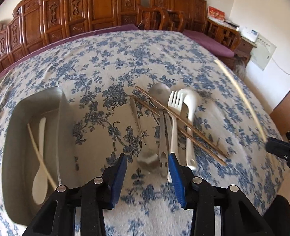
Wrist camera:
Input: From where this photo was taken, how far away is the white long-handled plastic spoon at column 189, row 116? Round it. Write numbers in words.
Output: twenty-one centimetres
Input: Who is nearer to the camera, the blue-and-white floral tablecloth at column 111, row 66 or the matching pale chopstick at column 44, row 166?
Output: the matching pale chopstick
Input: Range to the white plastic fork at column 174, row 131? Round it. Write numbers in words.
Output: nineteen centimetres
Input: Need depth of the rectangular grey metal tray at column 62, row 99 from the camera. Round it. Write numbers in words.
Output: sixteen centimetres
